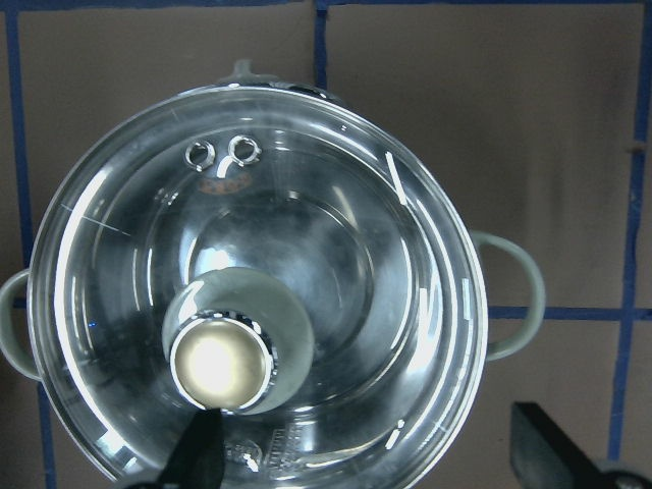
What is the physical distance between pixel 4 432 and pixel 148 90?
0.325m

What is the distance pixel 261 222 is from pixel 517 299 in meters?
0.208

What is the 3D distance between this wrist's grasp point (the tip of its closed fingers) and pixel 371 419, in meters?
0.140

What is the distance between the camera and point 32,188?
15.15 inches

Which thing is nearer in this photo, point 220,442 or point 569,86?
point 220,442

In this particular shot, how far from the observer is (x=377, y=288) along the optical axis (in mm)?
331

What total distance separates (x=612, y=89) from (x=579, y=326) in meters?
0.182

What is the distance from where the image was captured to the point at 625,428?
382mm

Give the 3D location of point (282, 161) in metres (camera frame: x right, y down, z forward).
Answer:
(-0.030, -0.055, 0.314)

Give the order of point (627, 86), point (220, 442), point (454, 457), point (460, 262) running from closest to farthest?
point (220, 442) → point (460, 262) → point (627, 86) → point (454, 457)

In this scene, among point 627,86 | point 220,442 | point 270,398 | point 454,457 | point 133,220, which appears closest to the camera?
point 220,442

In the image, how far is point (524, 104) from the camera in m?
0.353

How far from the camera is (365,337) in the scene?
0.334m

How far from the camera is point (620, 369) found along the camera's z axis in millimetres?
376

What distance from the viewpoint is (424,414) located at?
0.259 meters

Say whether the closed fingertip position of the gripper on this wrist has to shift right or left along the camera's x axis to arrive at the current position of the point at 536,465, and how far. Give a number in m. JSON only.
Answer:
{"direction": "right", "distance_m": 0.044}

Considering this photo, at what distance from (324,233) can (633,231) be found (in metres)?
0.237

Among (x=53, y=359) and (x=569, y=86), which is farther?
(x=569, y=86)

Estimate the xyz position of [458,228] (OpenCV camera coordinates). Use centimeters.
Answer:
(6.6, -0.8, 23.9)

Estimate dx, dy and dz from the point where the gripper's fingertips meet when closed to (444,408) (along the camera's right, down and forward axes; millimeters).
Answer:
(50, 29, 91)

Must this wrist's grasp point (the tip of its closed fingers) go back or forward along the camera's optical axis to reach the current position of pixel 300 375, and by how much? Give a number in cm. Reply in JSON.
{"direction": "forward", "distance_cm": 5.3}

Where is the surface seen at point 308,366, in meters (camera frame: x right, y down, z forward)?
(-0.009, 0.055, 0.216)

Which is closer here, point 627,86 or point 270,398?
point 270,398

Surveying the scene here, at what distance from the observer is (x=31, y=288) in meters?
0.251

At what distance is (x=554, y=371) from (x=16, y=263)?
0.450 meters

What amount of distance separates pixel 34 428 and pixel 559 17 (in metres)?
0.542

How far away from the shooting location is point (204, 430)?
5.09 inches
